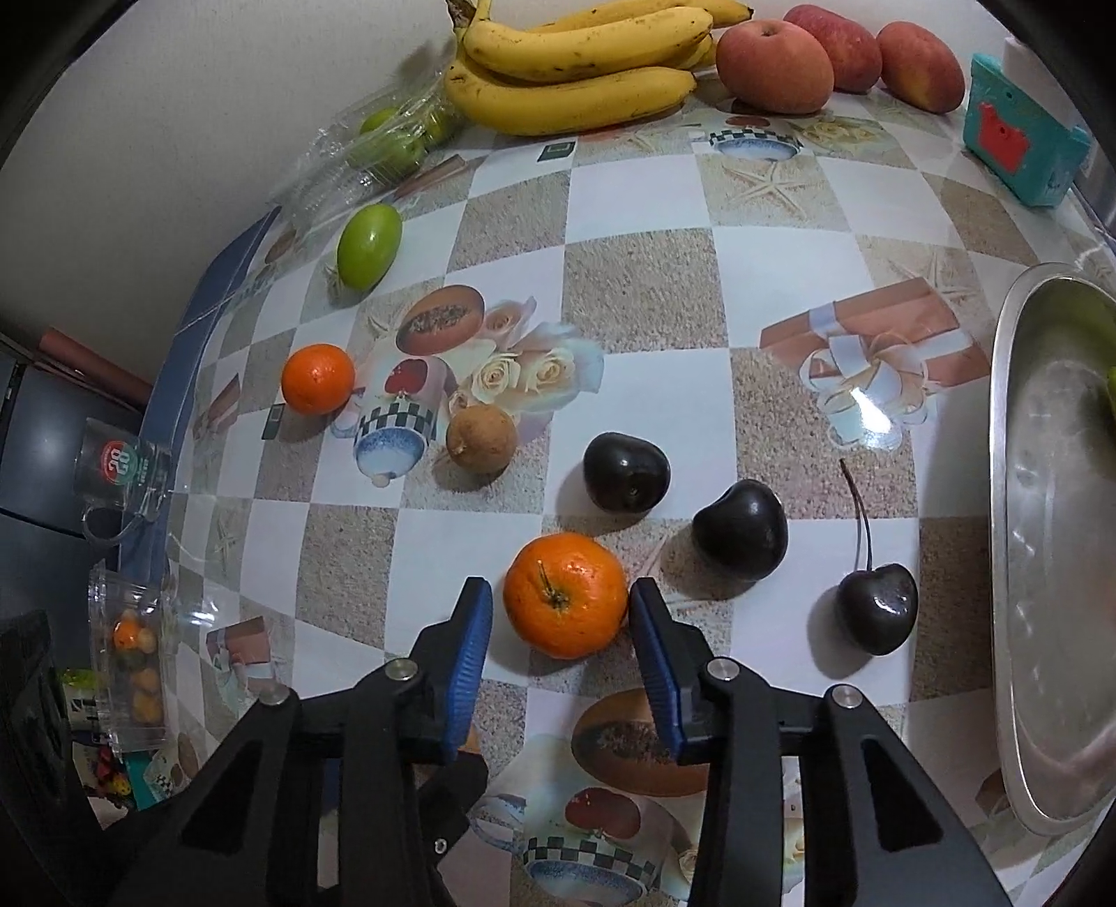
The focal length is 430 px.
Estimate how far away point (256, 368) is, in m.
0.26
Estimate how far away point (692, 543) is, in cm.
13.1
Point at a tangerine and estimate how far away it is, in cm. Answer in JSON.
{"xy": [566, 595], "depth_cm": 11.3}
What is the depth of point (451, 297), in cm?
19.6
